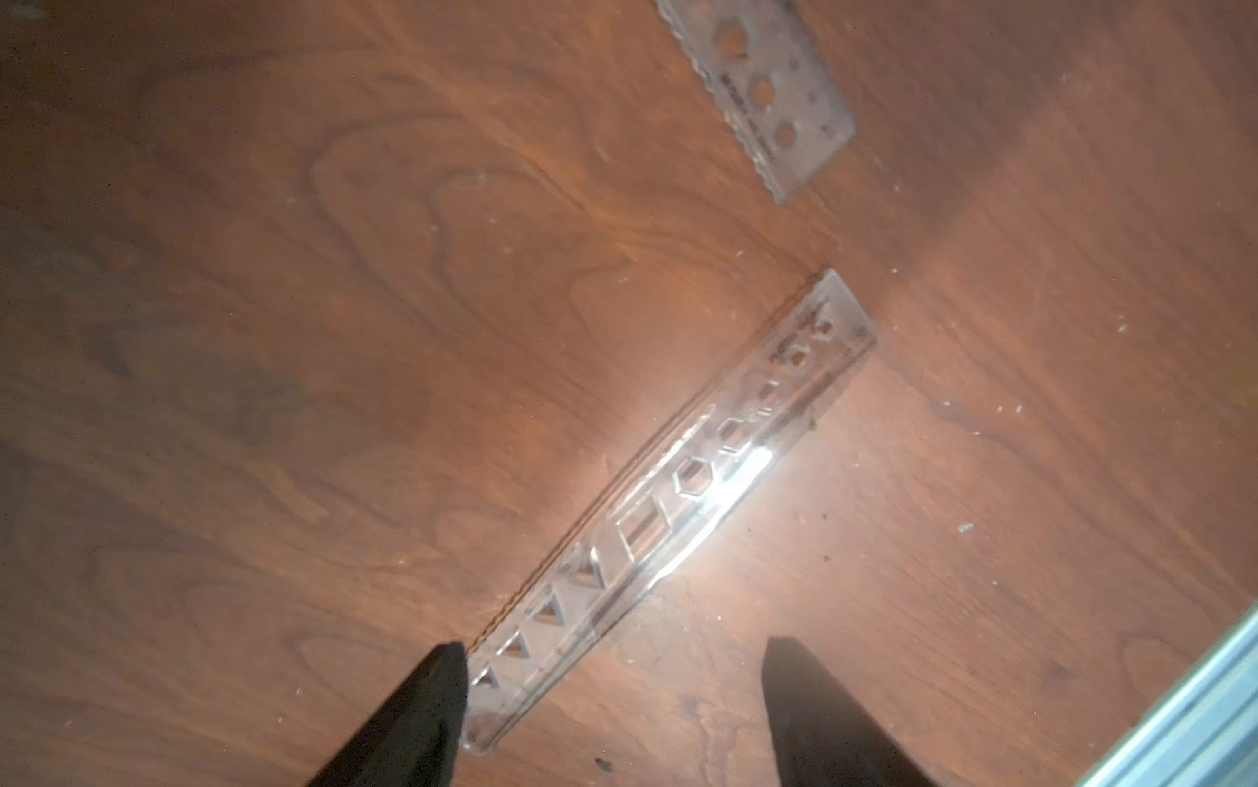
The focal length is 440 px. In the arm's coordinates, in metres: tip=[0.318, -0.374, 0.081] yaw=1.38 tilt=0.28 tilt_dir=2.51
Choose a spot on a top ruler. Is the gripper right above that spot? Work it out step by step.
Top ruler: at (749, 47)
Where the gripper would land: (598, 514)
Error right in the image ≈ 0.045 m
Error up in the image ≈ 0.136 m
Image right, in the arm's axes = (cos(yaw), sin(yaw)) = (cos(1.38), sin(1.38)) = (0.190, 0.982)
Image up, in the arm's axes = (-sin(yaw), cos(yaw)) = (-0.982, 0.190)
Move = error right × image right + error up × image up = 0.045 × (0.190, 0.982) + 0.136 × (-0.982, 0.190) = (-0.125, 0.070) m
Target = tip + move = (0.318, -0.374) + (-0.125, 0.070) = (0.193, -0.304) m
Length of the move = √((-0.125)² + 0.070²) = 0.143 m
Lined up (within 0.02 m)? 0.143 ≥ 0.02, so no
